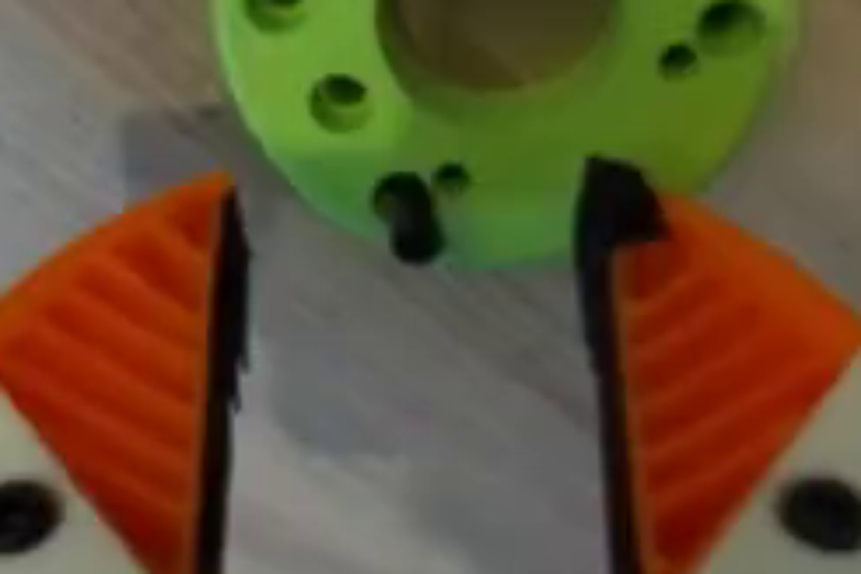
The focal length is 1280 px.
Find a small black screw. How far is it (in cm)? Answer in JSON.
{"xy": [418, 218], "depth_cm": 20.8}
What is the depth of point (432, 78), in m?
0.22
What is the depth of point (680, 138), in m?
0.21
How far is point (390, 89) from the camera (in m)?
0.20
